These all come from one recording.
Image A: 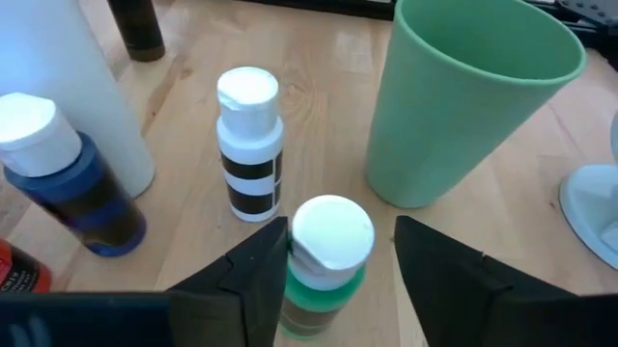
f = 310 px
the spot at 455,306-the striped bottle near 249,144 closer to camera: the spot at 455,306
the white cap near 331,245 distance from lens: 9.3 centimetres
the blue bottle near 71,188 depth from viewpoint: 13.2 centimetres
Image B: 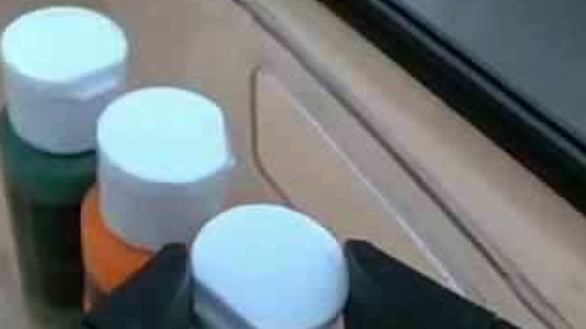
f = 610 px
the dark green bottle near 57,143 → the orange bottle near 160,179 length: 3.4 centimetres
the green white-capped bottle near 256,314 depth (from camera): 9.0 centimetres
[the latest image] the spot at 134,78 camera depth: 26.3 centimetres
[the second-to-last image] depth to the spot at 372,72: 31.9 centimetres
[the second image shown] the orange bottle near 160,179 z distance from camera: 10.0 centimetres
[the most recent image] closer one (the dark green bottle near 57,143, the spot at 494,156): the dark green bottle near 57,143
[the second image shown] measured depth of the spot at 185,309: 8.8 centimetres
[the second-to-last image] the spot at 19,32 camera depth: 11.5 centimetres
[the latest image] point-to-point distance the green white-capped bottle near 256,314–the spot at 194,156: 3.1 centimetres
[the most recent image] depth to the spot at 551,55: 186.0 centimetres
